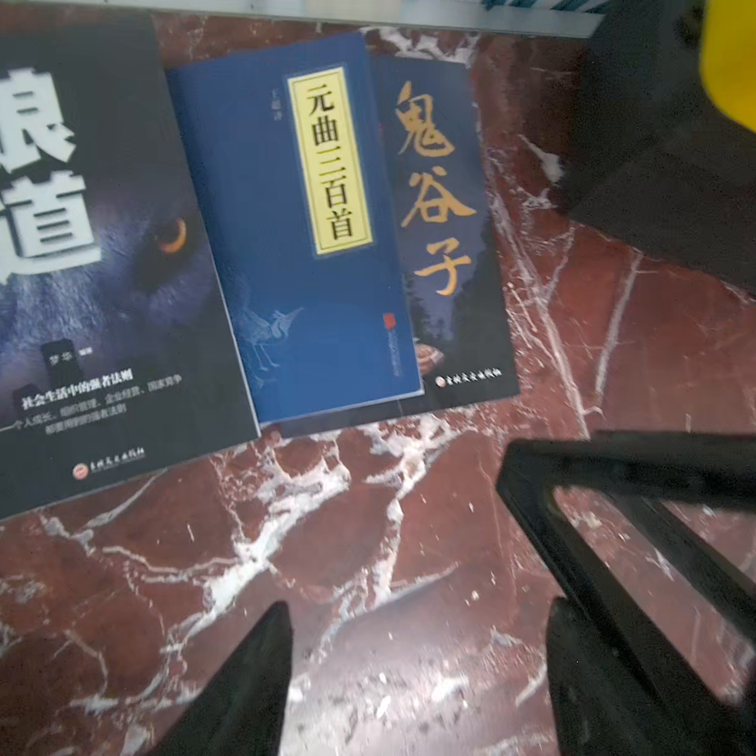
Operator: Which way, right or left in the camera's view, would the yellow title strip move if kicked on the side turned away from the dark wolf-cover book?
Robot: left
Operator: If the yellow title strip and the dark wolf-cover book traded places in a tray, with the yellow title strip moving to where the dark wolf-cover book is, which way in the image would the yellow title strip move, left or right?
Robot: left
